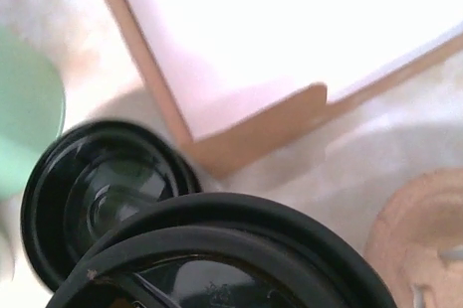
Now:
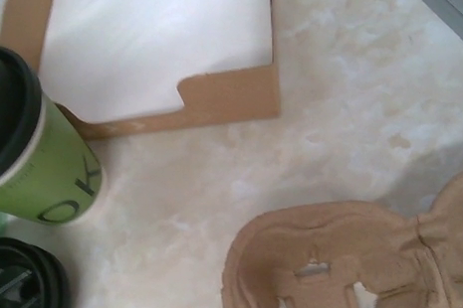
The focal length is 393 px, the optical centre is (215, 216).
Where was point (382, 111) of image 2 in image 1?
out of view
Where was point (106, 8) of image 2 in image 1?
out of view
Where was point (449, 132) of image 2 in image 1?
out of view
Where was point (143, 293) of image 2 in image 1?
hidden
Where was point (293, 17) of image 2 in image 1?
out of view
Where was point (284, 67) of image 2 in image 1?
out of view
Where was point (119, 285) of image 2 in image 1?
hidden
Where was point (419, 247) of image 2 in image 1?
out of view
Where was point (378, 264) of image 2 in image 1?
out of view
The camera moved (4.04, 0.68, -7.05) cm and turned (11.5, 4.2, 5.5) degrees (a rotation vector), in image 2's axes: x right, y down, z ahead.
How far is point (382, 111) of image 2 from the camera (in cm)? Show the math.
Same point in image 1: out of view, so can't triangulate
Estimated depth ≈ 26.9 cm
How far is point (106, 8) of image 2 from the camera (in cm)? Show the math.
Same point in image 1: out of view, so can't triangulate
Estimated depth ≈ 35.5 cm
